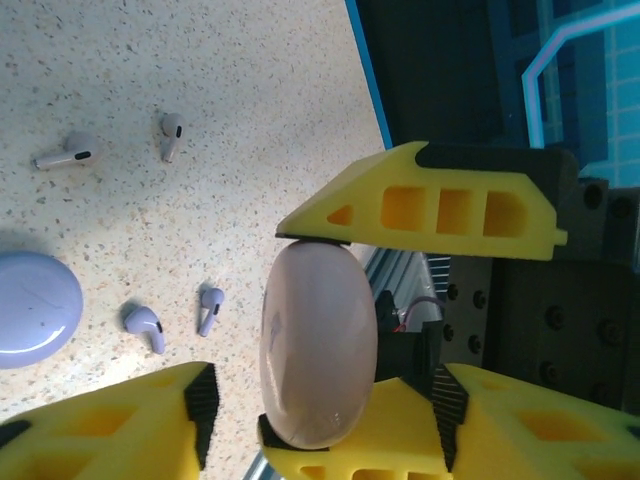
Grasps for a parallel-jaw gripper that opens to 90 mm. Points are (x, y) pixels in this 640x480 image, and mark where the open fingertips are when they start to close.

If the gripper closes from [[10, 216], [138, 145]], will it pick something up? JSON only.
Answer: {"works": false, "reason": "slips"}

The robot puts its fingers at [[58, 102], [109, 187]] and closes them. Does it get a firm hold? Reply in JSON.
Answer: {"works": true}

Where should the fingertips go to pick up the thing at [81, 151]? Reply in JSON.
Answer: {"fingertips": [[54, 117], [86, 183]]}

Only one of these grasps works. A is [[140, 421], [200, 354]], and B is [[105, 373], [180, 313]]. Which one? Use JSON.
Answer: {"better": "B", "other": "misses"}

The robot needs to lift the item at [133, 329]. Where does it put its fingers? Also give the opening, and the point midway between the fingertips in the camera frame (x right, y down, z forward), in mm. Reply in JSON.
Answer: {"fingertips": [[102, 338], [170, 315]], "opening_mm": 43, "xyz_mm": [-103, 49, 220]}

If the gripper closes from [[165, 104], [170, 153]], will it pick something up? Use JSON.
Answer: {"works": false, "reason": "finger_hits_object"}

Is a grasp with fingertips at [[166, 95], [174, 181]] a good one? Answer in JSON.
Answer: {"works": false, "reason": "slips"}

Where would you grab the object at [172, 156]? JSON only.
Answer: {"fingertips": [[131, 128], [201, 141]]}

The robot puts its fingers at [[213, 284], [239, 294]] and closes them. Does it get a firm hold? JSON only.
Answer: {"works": false, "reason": "finger_hits_object"}

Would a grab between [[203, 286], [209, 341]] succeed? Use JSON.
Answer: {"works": false, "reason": "slips"}

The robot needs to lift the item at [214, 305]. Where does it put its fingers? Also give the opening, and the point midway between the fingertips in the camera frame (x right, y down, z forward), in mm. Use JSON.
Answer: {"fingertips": [[189, 311], [224, 314]], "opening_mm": 32, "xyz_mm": [-77, 50, 265]}

